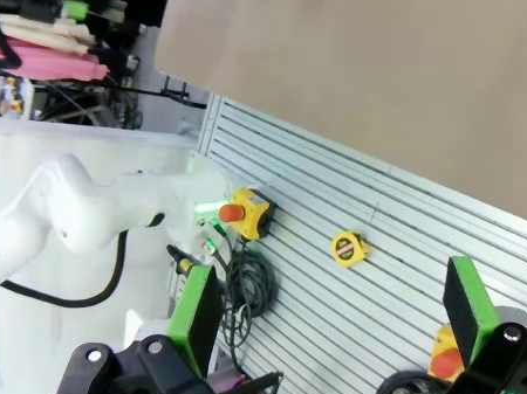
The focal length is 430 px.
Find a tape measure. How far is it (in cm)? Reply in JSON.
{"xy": [350, 250], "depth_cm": 71.3}
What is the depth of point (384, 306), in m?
0.683
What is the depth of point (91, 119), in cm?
311.0
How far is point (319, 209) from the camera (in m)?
0.782
